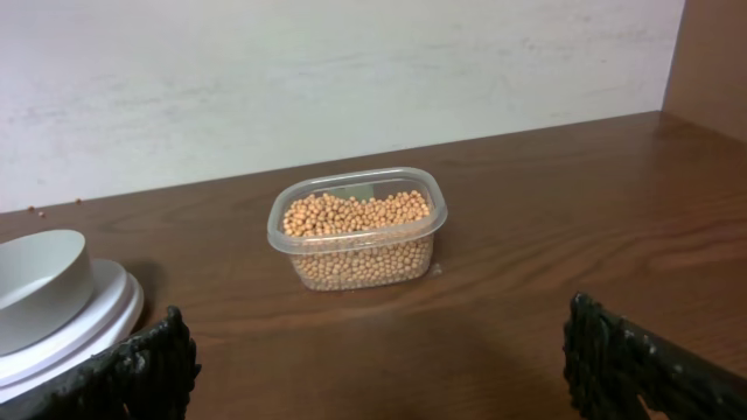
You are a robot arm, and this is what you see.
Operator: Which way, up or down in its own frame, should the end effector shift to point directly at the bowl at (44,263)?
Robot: Down
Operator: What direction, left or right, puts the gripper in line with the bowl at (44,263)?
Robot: Left
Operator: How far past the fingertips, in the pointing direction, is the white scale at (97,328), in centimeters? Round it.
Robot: About 17 cm
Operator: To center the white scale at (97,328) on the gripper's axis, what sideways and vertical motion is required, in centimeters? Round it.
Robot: Left 22 cm / down 15 cm
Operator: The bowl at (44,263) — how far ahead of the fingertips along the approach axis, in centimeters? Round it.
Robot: About 23 cm
